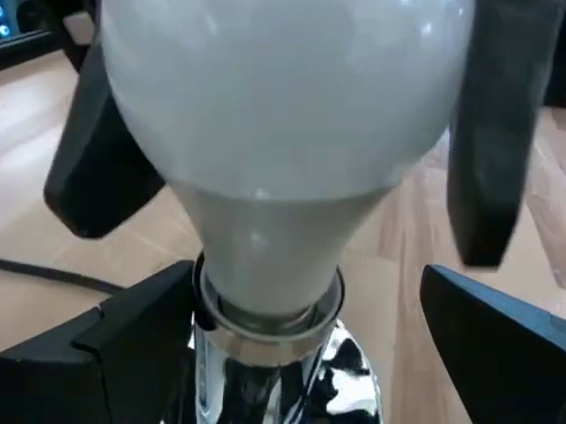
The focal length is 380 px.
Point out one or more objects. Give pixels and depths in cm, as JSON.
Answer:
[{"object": "socket", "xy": [270, 352], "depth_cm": 9.1}, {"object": "lightbulb", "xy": [276, 153], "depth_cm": 4.9}]

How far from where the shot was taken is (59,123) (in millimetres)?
303

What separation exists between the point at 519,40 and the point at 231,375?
9.4cm

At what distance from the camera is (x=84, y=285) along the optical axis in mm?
182

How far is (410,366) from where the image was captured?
0.170m

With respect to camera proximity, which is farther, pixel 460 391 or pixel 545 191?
pixel 545 191

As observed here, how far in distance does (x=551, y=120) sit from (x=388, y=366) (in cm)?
40.0

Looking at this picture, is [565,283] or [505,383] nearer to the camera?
[505,383]

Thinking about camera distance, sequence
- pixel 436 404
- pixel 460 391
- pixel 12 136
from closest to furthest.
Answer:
pixel 460 391
pixel 436 404
pixel 12 136

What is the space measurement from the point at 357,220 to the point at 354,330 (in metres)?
0.133

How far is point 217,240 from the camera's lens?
0.220 ft

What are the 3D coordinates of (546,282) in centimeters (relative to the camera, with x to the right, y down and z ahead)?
(15.4, 4.1, 22.5)

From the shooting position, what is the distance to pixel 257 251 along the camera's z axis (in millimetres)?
65

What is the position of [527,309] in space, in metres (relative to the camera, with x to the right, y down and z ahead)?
(0.049, 0.020, 0.077)

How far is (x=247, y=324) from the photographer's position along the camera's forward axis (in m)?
0.089

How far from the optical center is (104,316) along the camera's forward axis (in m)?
0.070

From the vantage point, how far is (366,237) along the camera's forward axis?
238mm

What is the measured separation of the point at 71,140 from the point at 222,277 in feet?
0.125
